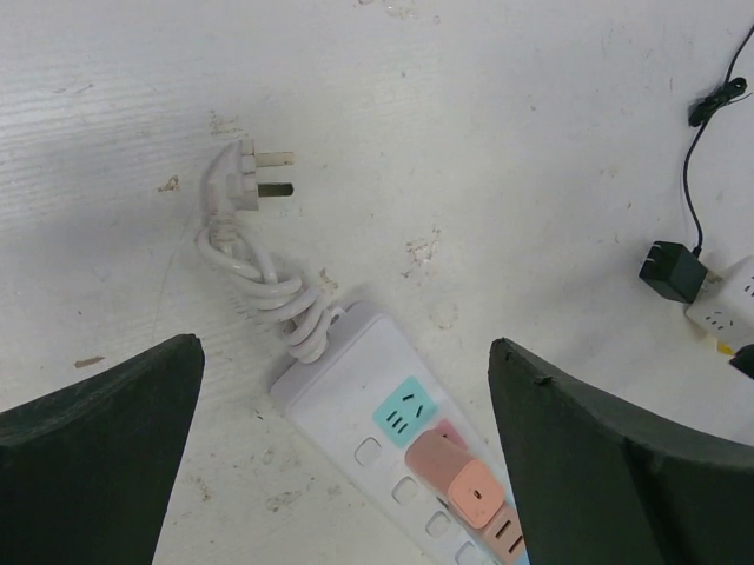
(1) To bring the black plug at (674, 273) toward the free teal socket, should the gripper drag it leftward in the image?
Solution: yes
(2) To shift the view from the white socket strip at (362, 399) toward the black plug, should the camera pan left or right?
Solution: right
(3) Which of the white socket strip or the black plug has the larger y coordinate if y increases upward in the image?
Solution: the black plug
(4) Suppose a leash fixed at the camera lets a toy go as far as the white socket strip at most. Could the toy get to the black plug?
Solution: no
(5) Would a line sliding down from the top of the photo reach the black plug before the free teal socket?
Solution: yes
